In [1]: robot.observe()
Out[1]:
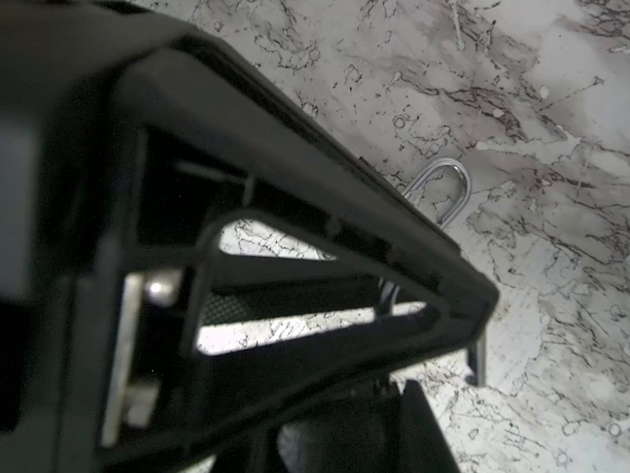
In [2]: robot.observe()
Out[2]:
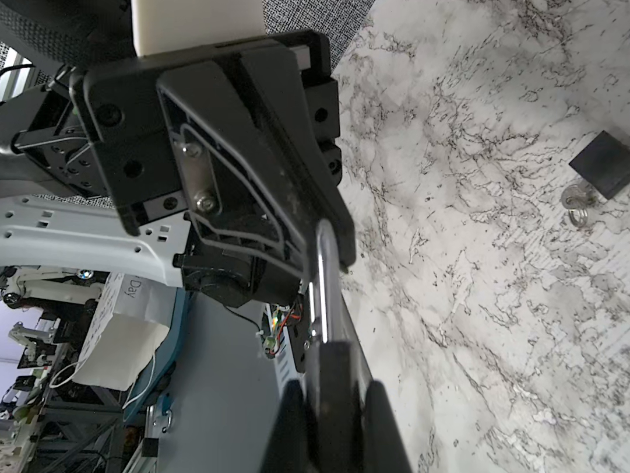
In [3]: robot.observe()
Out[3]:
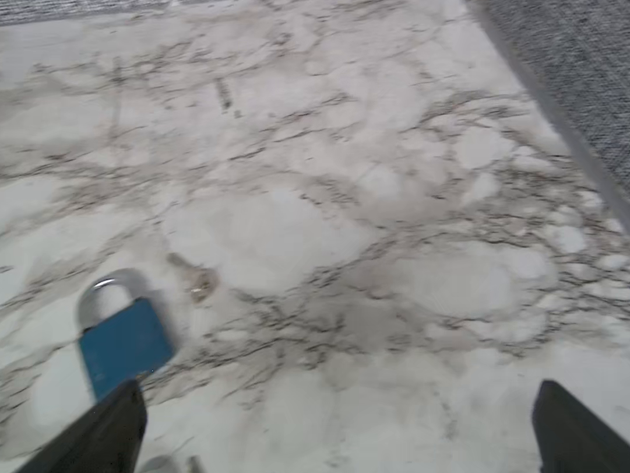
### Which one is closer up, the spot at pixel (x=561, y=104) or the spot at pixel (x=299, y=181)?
The spot at pixel (x=299, y=181).

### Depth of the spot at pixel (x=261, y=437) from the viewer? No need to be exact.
24cm.

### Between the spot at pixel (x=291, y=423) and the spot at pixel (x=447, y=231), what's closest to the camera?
The spot at pixel (x=291, y=423).

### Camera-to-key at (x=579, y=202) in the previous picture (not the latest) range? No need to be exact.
23cm.

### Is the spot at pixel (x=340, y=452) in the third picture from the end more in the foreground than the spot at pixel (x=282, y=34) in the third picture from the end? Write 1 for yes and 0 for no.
1

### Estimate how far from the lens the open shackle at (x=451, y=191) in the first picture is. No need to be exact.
18cm.

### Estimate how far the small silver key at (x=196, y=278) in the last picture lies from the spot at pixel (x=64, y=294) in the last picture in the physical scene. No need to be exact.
9cm.

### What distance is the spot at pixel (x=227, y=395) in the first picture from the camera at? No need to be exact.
8cm.

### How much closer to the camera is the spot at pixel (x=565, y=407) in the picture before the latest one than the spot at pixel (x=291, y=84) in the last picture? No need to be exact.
15cm.

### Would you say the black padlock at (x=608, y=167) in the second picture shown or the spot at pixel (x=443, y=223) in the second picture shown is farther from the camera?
The spot at pixel (x=443, y=223) in the second picture shown.

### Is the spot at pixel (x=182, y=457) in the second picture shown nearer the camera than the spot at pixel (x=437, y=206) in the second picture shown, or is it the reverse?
The spot at pixel (x=437, y=206) in the second picture shown.

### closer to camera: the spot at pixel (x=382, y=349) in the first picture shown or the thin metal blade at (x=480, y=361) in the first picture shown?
The spot at pixel (x=382, y=349) in the first picture shown.

